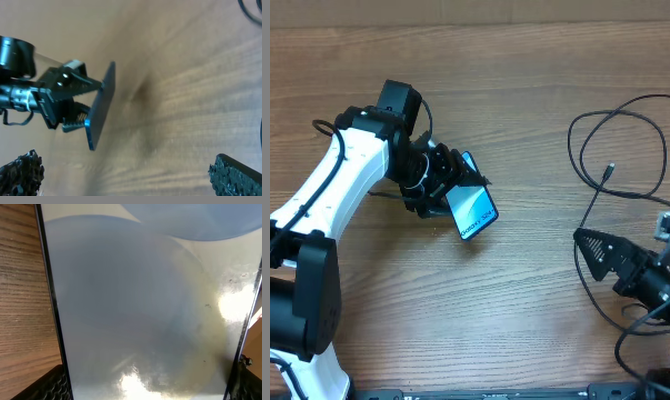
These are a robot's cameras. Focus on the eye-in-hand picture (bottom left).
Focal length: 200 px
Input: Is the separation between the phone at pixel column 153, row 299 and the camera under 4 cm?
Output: no
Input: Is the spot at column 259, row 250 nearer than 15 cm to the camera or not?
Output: yes
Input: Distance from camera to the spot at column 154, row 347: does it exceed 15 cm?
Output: no
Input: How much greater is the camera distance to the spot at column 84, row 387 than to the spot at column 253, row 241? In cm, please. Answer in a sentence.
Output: Behind the spot at column 253, row 241, at a greater camera distance, sits the spot at column 84, row 387, by 2.8 cm.
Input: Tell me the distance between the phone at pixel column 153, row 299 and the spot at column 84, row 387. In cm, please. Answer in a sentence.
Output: The estimated distance from the spot at column 84, row 387 to the phone at pixel column 153, row 299 is 5.3 cm.
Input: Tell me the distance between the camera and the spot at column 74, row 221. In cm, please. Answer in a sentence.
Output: In this image, the depth of the spot at column 74, row 221 is roughly 6.7 cm.
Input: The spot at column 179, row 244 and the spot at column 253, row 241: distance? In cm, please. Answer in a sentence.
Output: The distance separating the spot at column 179, row 244 and the spot at column 253, row 241 is roughly 2.4 cm.
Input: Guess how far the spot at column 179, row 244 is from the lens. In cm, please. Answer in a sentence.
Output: The camera is separated from the spot at column 179, row 244 by 6.7 cm.
